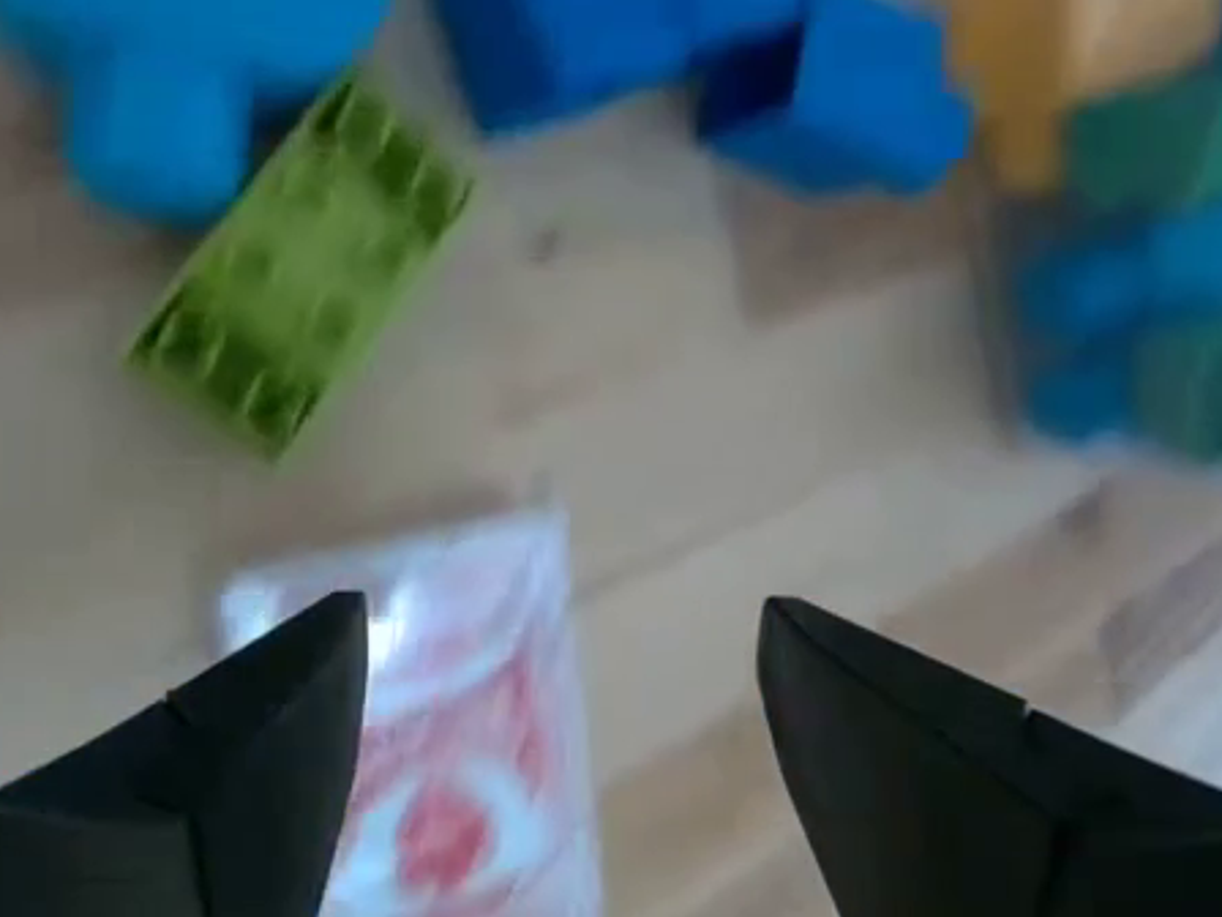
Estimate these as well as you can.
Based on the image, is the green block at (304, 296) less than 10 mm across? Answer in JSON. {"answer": false}
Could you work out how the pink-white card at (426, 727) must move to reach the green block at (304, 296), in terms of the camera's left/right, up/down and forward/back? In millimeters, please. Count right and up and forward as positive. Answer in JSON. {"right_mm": -18, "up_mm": 84, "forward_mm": -39}
